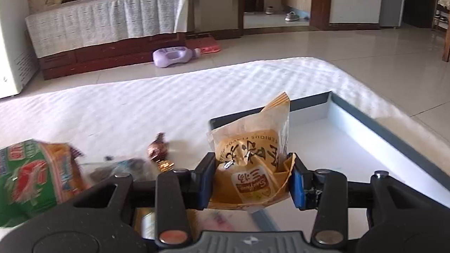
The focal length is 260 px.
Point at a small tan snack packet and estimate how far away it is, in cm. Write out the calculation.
Location: (253, 169)
Opposite edges: (214, 151), (286, 150)
Size in the image = sqrt((286 - 214)**2 + (151 - 150)**2) = 72 px
Physical size ~ 3.9 cm
Depth = focal length * physical size / size in the image = 260 * 3.9 / 72 = 14.1 cm
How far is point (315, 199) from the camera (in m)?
0.106
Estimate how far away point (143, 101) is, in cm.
40.6
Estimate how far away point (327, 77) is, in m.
0.494
